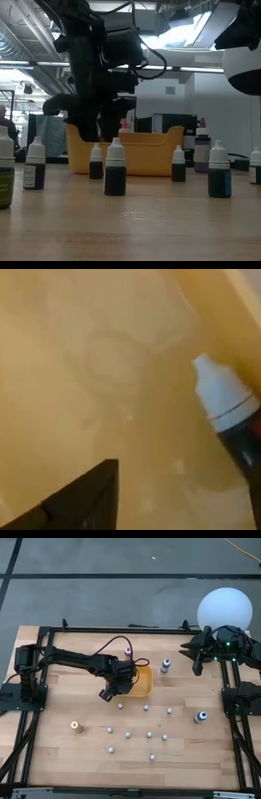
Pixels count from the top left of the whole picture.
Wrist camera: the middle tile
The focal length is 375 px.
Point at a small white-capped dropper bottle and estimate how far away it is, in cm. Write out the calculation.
Position in the image: (231, 423)
Endpoints: (217, 434), (260, 404)
Apparent size = sqrt((260 - 217)^2 + (434 - 404)^2) = 52 px
Real size: about 1.7 cm
Depth = focal length * real size / apparent size = 375 * 1.7 / 52 = 12.3 cm
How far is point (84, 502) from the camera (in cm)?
7.4
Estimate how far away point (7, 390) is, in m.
0.15
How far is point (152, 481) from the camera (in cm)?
14.0
